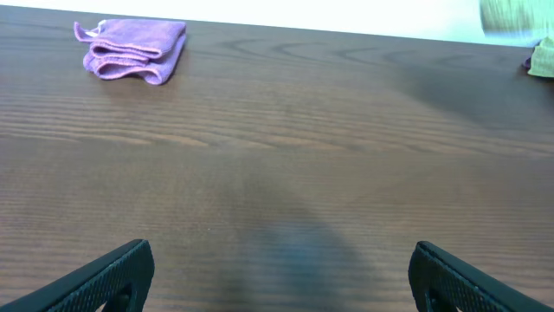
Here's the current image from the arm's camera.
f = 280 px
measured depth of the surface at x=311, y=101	395 mm
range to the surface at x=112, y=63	366 mm
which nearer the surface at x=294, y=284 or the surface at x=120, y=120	The surface at x=294, y=284
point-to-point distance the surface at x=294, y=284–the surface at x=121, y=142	235 mm
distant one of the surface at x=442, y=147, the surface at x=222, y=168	The surface at x=442, y=147
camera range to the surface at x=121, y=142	307 mm
